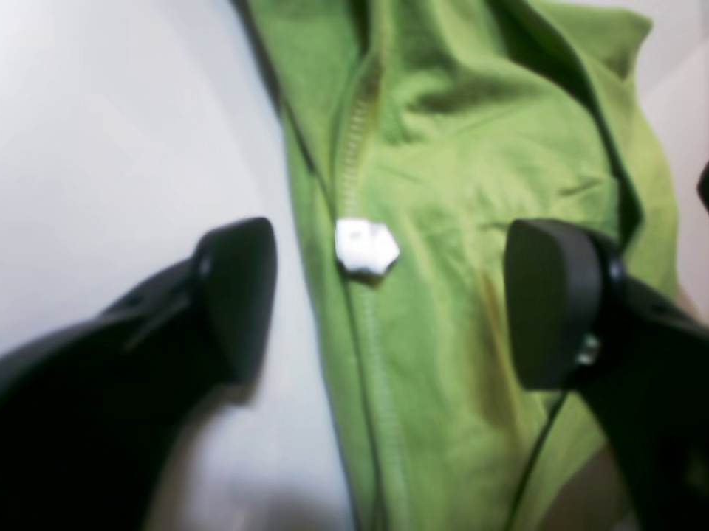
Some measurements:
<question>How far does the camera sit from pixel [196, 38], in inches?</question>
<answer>4.7 in</answer>
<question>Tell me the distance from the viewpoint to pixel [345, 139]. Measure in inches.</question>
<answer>4.4 in</answer>
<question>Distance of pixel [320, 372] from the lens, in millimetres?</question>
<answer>128 mm</answer>
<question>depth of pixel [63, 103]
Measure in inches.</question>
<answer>4.2 in</answer>
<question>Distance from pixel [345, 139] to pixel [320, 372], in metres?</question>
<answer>0.071 m</answer>
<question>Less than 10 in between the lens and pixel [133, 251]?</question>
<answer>yes</answer>
